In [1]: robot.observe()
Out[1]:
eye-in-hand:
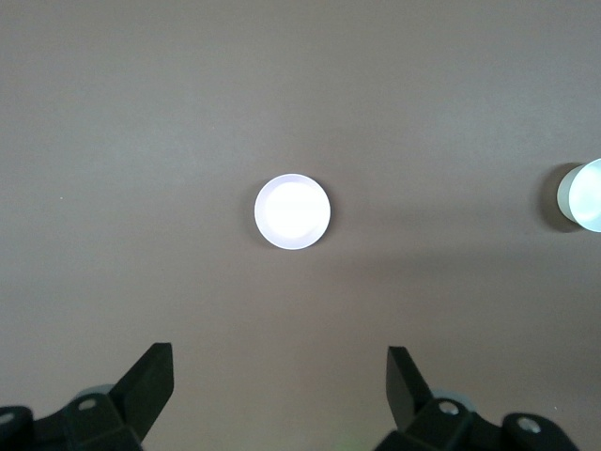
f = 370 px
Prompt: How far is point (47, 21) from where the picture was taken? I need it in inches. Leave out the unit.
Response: 22.7

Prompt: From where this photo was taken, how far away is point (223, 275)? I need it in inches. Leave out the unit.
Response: 24.9

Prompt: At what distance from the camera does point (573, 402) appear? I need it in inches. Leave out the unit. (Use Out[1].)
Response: 26.2

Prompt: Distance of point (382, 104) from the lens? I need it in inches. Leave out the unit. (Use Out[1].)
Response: 23.5

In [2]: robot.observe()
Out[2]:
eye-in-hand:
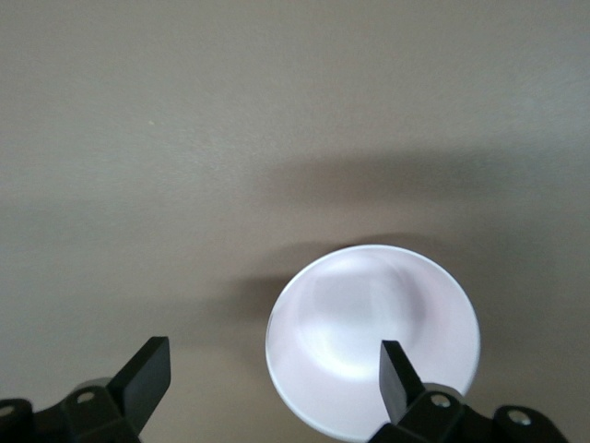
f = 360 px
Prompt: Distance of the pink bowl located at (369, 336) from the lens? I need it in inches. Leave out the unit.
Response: 9.5

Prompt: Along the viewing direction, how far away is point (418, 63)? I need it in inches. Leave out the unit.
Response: 8.6

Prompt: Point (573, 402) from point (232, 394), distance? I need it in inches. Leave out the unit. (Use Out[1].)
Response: 24.7

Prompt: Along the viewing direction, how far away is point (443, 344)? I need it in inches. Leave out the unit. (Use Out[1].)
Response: 25.6

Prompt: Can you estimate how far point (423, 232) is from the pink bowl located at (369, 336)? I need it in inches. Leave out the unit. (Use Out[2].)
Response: 3.1

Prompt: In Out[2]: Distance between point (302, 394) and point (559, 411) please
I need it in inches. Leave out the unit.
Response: 7.2

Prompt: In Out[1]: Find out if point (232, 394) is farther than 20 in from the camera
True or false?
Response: true

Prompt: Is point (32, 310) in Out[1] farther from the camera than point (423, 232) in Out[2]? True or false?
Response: true

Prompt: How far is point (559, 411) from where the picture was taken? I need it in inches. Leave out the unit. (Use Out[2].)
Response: 9.7

